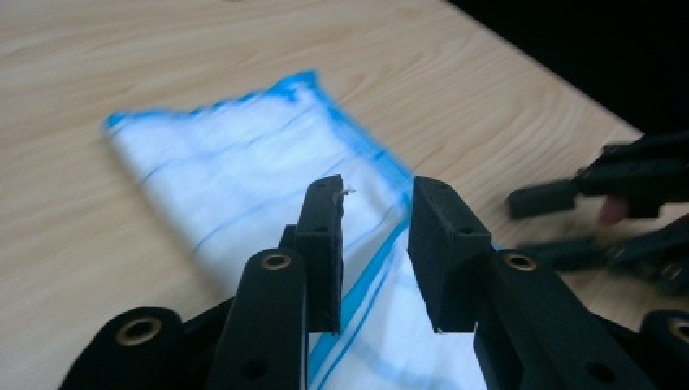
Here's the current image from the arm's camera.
Query: Does the spot at pixel (103,116) lie farther from the camera than the spot at pixel (41,304)? Yes or no?
Result: Yes.
Query: So how far is the cloth seen at (220,177) from the spot at pixel (121,41) (centimetres)? Round it. Reply in plain English.
Result: Between the cloth seen at (220,177) and the spot at pixel (121,41), the distance is 15 centimetres.
Query: Say the depth of the cloth seen at (220,177). [centimetres] Round it. Reply in plain English.
Result: In this image, the depth of the cloth seen at (220,177) is roughly 20 centimetres.
Query: Not the pixel distance, the real one: how far is the spot at pixel (361,233) from the spot at pixel (268,134) (centimetres)? Round it. Reply in plain English.
Result: The straight-line distance between the spot at pixel (361,233) and the spot at pixel (268,134) is 9 centimetres.
Query: Please compare the spot at pixel (177,270) and the spot at pixel (121,41) and say which is nearer to the camera. Reply in plain English.
Result: Between the spot at pixel (177,270) and the spot at pixel (121,41), the one more in the foreground is the spot at pixel (177,270).
Query: Give me the range from the camera to the spot at pixel (130,96). [centimetres] Round it. Reply in plain English.
Result: The photo places the spot at pixel (130,96) at a depth of 23 centimetres.
